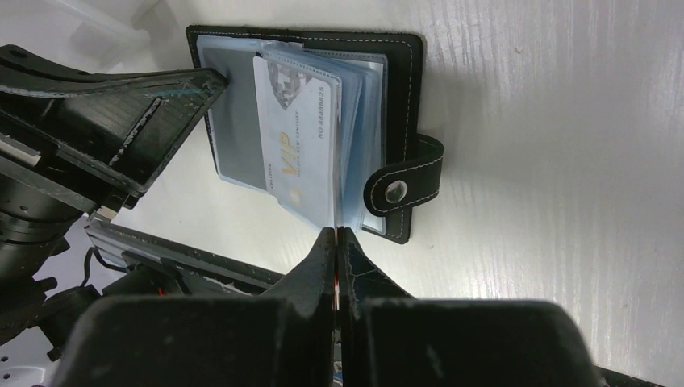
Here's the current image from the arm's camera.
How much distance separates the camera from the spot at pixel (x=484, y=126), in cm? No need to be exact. Approximately 14 cm
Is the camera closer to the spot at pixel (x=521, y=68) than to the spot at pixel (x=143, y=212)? Yes
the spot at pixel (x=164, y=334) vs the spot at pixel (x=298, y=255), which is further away The spot at pixel (x=298, y=255)
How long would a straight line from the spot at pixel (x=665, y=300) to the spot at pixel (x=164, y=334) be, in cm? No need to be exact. Approximately 17 cm
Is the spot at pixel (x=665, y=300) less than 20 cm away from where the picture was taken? Yes
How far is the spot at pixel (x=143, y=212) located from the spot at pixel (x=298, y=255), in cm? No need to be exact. Approximately 28 cm
